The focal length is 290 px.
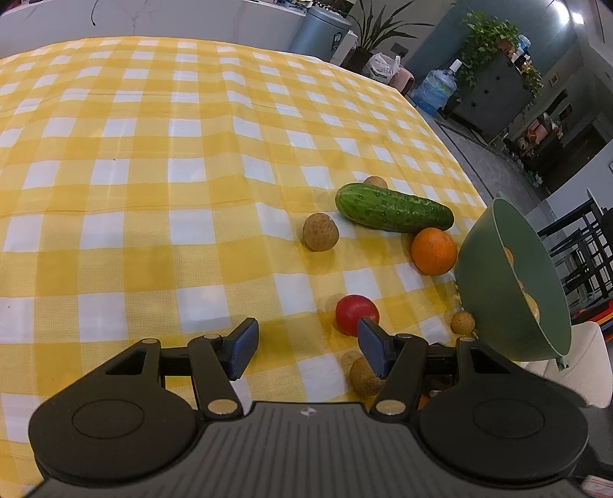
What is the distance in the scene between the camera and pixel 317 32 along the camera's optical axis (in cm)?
112.9

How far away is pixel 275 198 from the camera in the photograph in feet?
0.735

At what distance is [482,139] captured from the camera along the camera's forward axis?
270.3cm

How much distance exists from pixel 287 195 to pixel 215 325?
12.5cm

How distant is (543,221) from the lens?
2.488 metres

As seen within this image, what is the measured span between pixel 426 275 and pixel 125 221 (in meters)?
0.259

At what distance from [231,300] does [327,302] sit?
2.62 inches

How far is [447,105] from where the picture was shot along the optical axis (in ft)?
7.096

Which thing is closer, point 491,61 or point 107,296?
point 107,296

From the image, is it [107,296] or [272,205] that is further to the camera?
[272,205]

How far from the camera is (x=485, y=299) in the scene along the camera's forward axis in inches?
8.79

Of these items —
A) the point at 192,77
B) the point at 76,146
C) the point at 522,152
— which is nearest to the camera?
the point at 76,146

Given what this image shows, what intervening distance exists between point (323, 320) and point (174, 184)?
5.65 inches

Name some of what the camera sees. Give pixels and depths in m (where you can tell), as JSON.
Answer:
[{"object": "tomato", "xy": [354, 312]}, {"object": "bowl", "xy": [498, 276], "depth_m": 0.207}]

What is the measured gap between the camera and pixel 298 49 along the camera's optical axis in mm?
1239

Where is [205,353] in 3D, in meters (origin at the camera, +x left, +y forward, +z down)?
(0.034, 0.087, 0.032)

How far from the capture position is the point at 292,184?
24.3cm

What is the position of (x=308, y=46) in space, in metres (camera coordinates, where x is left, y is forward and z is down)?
(-0.001, 1.205, -1.096)
